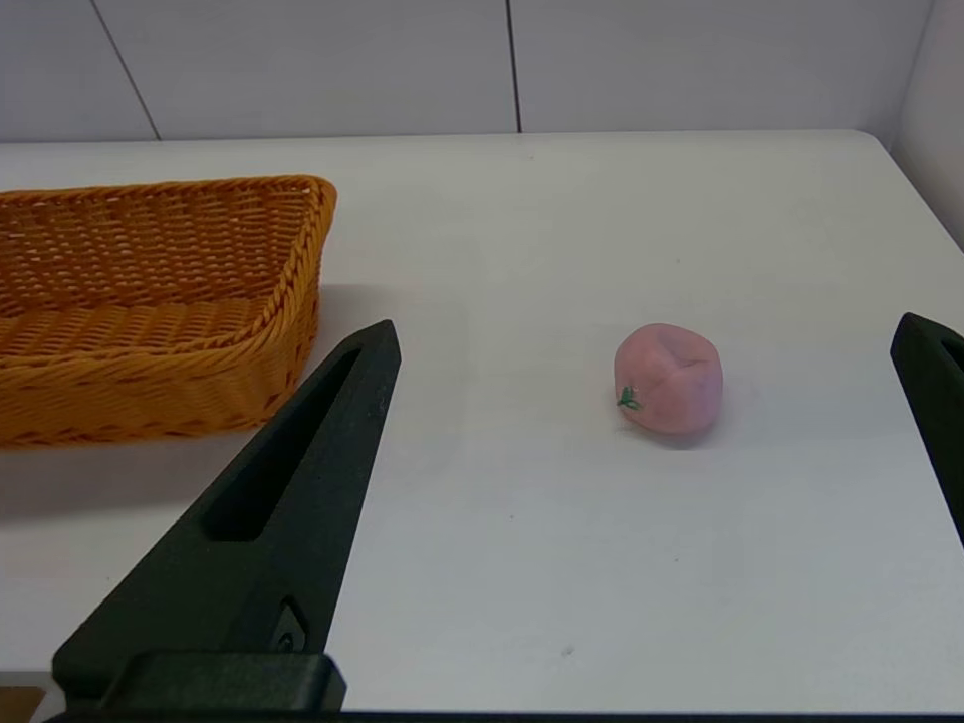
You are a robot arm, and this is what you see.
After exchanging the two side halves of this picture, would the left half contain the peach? Yes.
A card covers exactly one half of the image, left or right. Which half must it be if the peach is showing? Left.
